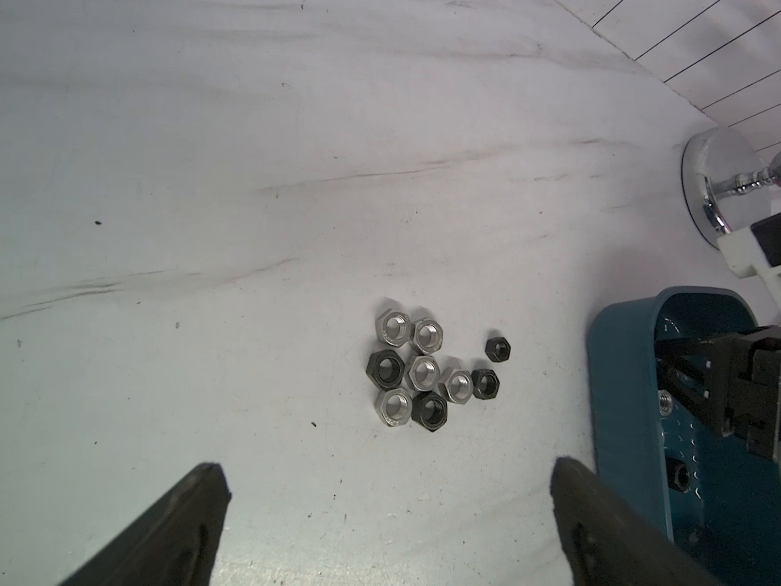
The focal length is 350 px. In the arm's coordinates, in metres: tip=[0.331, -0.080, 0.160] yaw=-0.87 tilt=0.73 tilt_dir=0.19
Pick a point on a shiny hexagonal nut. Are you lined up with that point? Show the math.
Shiny hexagonal nut: pixel (483, 376)
Where the gripper would land if lowered vertically: (287, 394)
Offset right in the image ≈ 0.146 m
Offset up in the image ≈ 0.006 m
Image right, in the arm's axes = (cos(yaw), sin(yaw)) = (cos(-0.87), sin(-0.87)) = (0.645, -0.764)
Image up, in the arm's axes = (-sin(yaw), cos(yaw)) = (0.764, 0.645)
Move = offset right × image right + offset up × image up = 0.146 × (0.645, -0.764) + 0.006 × (0.764, 0.645) = (0.099, -0.108) m
Goal = tip + move = (0.331, -0.080) + (0.099, -0.108) = (0.430, -0.188) m
Length of the move = √(0.099² + (-0.108)²) = 0.147 m
Lined up (within 0.02 m)? 0.147 ≥ 0.02, so no
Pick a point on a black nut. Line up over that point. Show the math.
Black nut: pixel (428, 401)
Where the gripper would land if lowered vertically: (287, 394)
Offset right in the image ≈ 0.096 m
Offset up in the image ≈ -0.009 m
Image right, in the arm's axes = (cos(yaw), sin(yaw)) = (cos(-0.87), sin(-0.87)) = (0.645, -0.764)
Image up, in the arm's axes = (-sin(yaw), cos(yaw)) = (0.764, 0.645)
Move = offset right × image right + offset up × image up = 0.096 × (0.645, -0.764) + (-0.009) × (0.764, 0.645) = (0.055, -0.079) m
Goal = tip + move = (0.331, -0.080) + (0.055, -0.079) = (0.386, -0.159) m
Length of the move = √(0.055² + (-0.079)²) = 0.096 m
Lined up before moving (within 0.02 m)? 0.096 ≥ 0.02, so no
